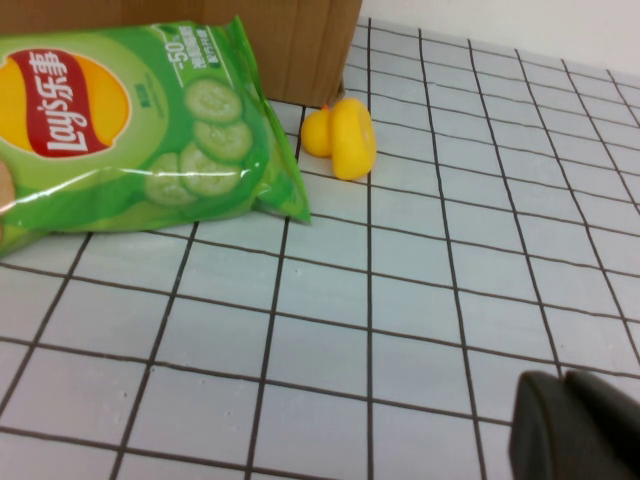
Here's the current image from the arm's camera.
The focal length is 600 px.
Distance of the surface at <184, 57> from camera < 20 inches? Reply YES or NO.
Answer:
YES
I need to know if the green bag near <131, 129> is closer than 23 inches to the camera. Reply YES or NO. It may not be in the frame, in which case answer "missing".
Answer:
YES
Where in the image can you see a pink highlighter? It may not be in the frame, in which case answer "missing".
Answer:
missing
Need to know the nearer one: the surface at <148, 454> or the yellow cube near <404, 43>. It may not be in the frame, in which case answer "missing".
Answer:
missing
